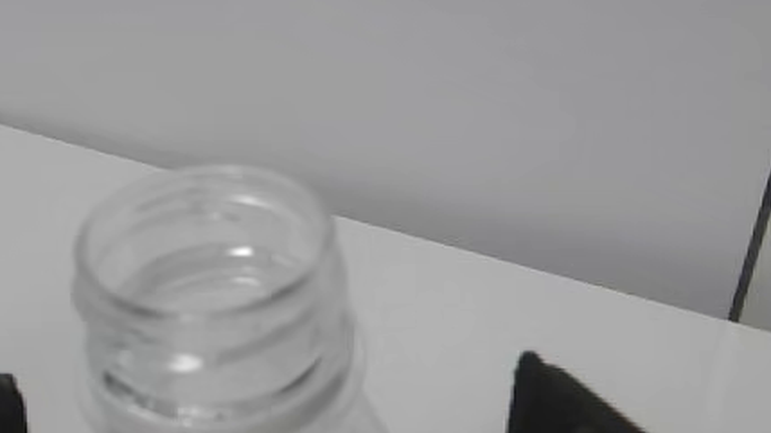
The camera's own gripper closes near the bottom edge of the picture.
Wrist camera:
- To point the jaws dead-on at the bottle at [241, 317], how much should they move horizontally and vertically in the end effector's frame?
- left: 7 mm, then down: 108 mm
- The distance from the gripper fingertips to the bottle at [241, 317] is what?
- 241 mm
